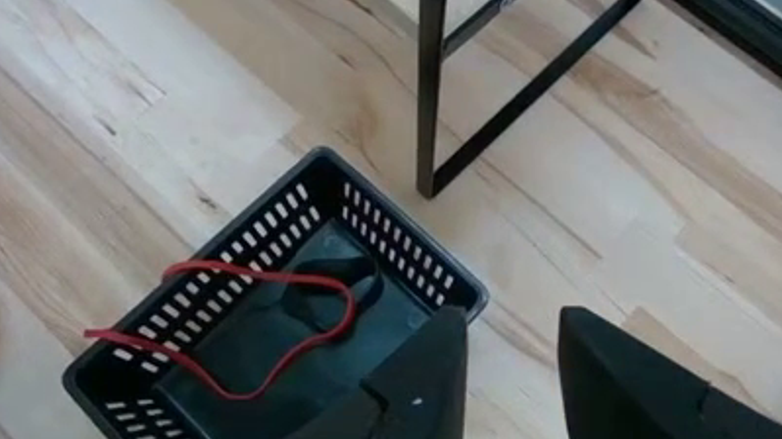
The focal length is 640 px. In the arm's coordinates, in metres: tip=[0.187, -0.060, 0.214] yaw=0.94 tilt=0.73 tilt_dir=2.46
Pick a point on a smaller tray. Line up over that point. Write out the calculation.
Smaller tray: at (279, 328)
Where the gripper would land: (454, 422)
Error right in the image ≈ -0.091 m
Error up in the image ≈ 0.045 m
Image right, in the arm's axes = (cos(yaw), sin(yaw)) = (cos(0.94), sin(0.94)) = (0.590, 0.808)
Image up, in the arm's axes = (-sin(yaw), cos(yaw)) = (-0.808, 0.590)
Move = error right × image right + error up × image up = -0.091 × (0.590, 0.808) + 0.045 × (-0.808, 0.590) = (-0.090, -0.047) m
New position = tip + move = (0.187, -0.060) + (-0.090, -0.047) = (0.097, -0.107) m
Length of the move = √((-0.090)² + (-0.047)²) = 0.102 m
Lined up before moving (within 0.02 m)? 0.102 ≥ 0.02, so no
